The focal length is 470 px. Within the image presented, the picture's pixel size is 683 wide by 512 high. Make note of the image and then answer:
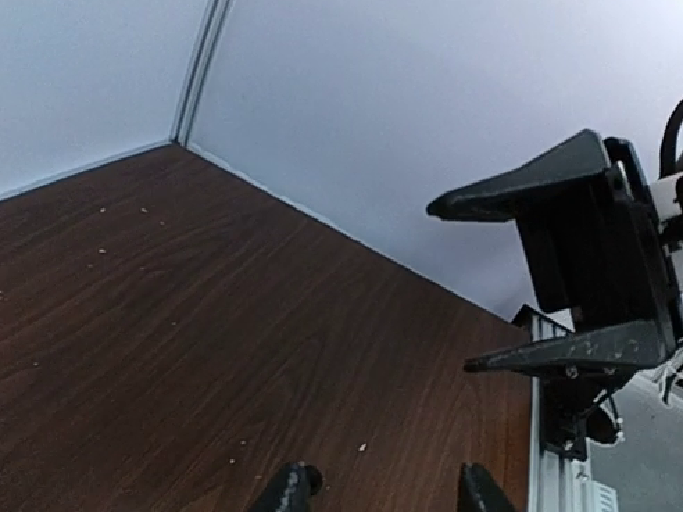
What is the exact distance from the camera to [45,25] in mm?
444

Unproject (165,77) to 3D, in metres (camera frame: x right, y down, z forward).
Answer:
(-0.305, -0.303, 0.725)

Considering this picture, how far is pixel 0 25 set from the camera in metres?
0.386

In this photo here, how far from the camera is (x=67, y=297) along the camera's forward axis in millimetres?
419

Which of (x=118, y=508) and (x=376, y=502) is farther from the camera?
(x=376, y=502)

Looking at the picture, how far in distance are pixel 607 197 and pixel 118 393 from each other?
38.5cm

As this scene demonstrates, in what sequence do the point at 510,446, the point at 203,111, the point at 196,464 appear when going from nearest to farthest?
the point at 196,464 → the point at 510,446 → the point at 203,111

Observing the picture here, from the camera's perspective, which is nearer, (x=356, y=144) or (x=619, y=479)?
(x=619, y=479)

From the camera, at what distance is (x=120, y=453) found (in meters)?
0.317

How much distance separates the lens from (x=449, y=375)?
0.546 m

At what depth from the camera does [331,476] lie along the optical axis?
14.71 inches

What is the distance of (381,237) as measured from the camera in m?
0.795

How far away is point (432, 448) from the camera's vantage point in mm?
438

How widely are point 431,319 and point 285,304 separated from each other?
0.212 m

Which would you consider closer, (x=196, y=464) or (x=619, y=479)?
(x=196, y=464)

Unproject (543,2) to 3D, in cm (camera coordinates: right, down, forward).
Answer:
(28.9, -37.1, 56.7)

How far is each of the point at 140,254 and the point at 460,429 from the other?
0.413 meters

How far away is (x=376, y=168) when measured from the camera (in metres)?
0.753

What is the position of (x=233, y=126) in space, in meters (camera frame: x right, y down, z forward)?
(-0.198, -0.233, 0.816)

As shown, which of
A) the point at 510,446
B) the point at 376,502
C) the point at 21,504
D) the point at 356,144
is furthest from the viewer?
the point at 356,144

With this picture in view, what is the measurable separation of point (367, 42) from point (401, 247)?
345mm

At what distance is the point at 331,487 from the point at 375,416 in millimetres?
103

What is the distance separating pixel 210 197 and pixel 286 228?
0.416 feet
